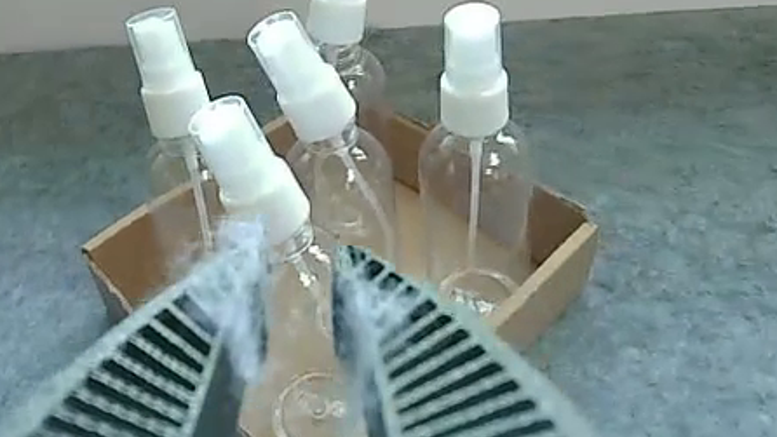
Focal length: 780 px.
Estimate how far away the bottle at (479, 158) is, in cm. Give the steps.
True size ≈ 4.0 cm
Edge pixels: (419, 164), (526, 154)
Apparent size = √((526 − 419)² + (164 − 154)²) = 107 px
Depth = focal length × true size ÷ apparent size = 780 × 4.0 ÷ 107 = 29.2 cm
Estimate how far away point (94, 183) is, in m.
0.441
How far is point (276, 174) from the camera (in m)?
0.236
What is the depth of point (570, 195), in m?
0.375
